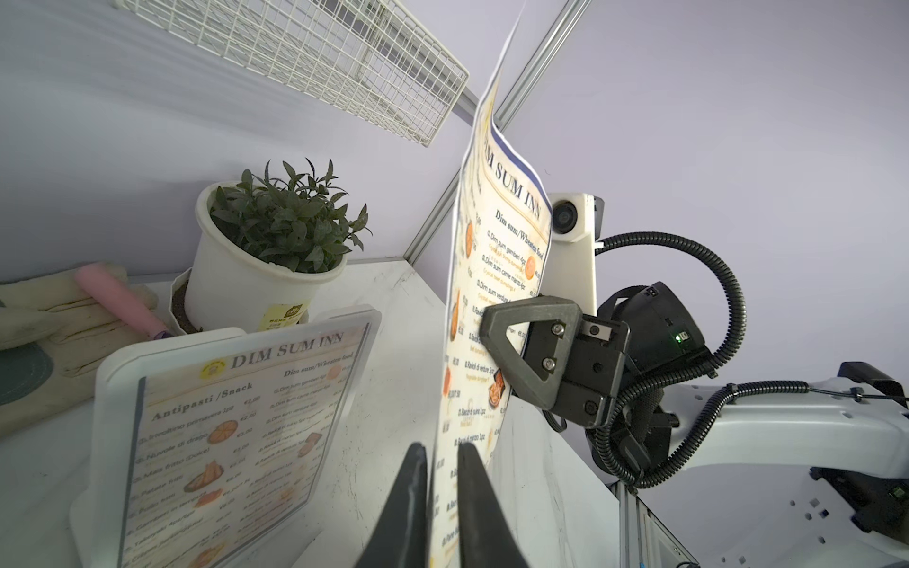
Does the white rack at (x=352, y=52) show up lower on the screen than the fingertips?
no
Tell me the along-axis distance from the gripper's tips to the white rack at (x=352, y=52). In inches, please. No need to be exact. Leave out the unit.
16
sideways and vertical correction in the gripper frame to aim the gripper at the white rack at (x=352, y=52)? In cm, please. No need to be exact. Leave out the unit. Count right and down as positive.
[-12, -15]
